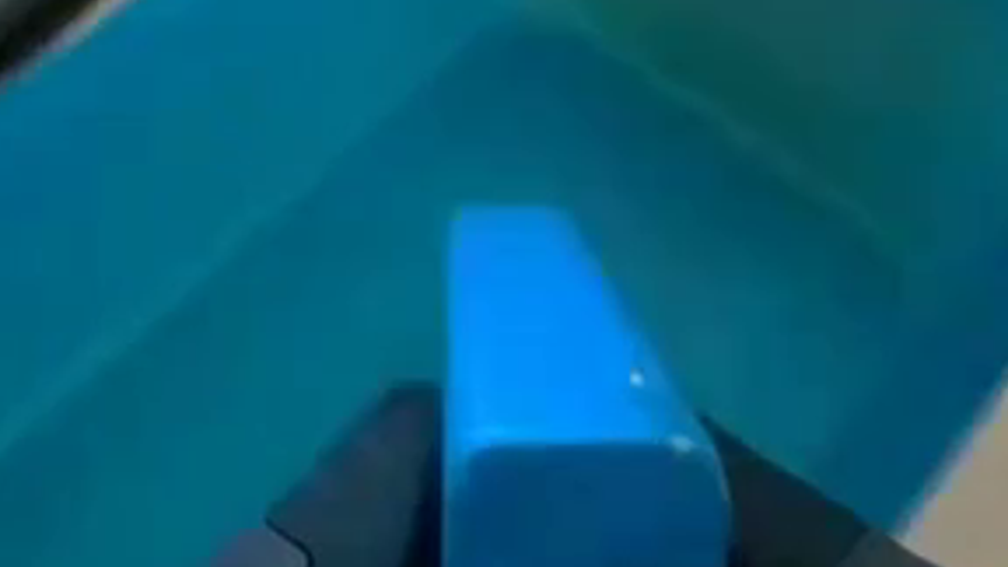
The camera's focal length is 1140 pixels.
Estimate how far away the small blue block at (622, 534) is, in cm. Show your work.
Physical span ≈ 1.7 cm
Edge pixels: (442, 529), (729, 537)
Apparent span = √((729 - 442)² + (537 - 529)²) = 287 px
Depth = focal length × physical span / apparent span = 1140 × 1.7 / 287 = 6.8 cm
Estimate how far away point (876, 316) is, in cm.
21.2
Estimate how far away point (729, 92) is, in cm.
22.6
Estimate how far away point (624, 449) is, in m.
0.07
